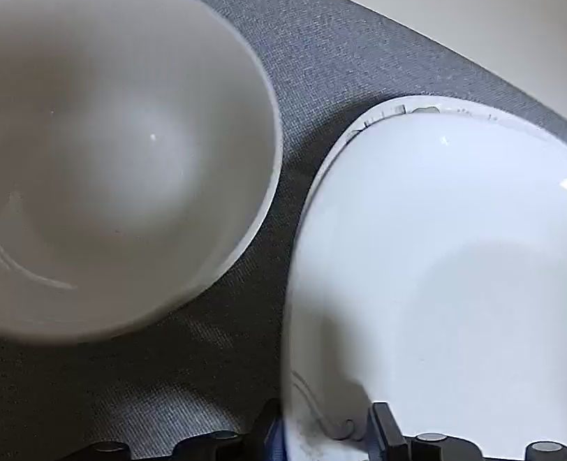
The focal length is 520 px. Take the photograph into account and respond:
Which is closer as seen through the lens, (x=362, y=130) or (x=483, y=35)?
(x=362, y=130)

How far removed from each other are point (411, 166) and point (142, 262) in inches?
3.86

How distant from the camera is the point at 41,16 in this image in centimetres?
13.8

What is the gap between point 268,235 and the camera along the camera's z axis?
0.18m

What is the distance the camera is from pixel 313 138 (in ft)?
0.66

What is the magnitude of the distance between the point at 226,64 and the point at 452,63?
5.72 inches

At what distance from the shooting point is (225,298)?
6.80 inches

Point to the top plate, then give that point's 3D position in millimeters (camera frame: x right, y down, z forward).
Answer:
(474, 298), at (73, 25, 189)

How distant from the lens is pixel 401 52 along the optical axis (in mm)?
237

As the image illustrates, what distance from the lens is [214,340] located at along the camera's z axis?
16.7 cm

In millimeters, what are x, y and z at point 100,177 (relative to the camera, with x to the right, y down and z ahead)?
(-62, -19, 170)

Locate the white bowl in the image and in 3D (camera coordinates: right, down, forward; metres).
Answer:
(77, 158), at (-0.071, -0.026, 0.169)

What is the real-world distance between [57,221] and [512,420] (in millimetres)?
179

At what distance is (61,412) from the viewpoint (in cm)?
14.4

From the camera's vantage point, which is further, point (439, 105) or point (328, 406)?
point (439, 105)

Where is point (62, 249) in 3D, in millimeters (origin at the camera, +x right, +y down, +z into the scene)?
(-72, 4, 159)

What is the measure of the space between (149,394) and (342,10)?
0.615 ft

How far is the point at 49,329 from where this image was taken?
0.11 meters

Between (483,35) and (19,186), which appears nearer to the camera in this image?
(19,186)
